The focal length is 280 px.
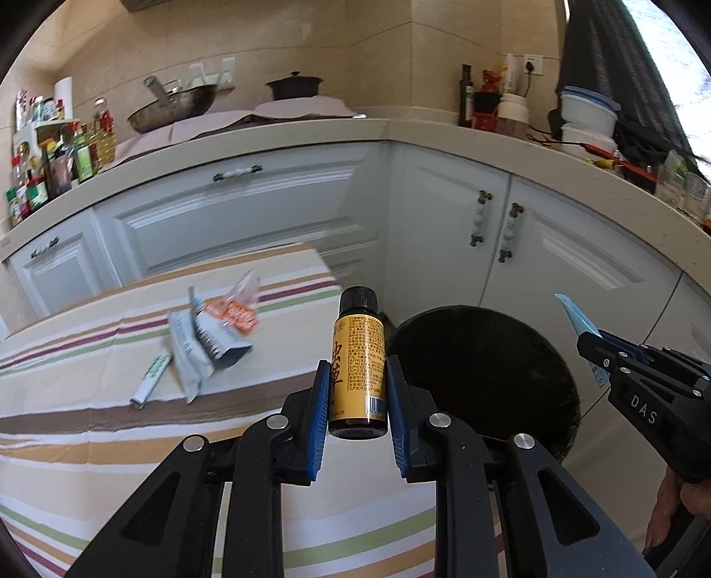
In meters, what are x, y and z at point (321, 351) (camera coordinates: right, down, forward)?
(-0.030, 0.056, 0.244)

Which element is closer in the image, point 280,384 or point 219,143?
point 280,384

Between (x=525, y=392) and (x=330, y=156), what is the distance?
67.5cm

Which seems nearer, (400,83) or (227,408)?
(227,408)

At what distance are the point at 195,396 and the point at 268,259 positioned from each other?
23.3 cm

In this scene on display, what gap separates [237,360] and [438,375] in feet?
1.075

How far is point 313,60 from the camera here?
902 mm

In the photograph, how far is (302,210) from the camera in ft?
2.356

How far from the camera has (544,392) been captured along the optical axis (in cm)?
31.8

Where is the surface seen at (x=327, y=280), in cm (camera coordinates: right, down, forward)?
(-3.4, -1.0, 33.6)

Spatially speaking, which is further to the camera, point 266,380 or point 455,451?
point 266,380

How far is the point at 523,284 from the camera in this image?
0.460 metres

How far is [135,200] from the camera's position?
0.484 m

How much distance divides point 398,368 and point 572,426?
0.957ft

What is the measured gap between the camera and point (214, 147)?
1.678 ft

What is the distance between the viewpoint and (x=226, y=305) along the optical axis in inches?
10.08

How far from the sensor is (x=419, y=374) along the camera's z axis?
425 mm

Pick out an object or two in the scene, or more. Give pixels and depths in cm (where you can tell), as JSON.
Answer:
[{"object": "bottle", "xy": [359, 358], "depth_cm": 11.2}, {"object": "table", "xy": [104, 449]}]
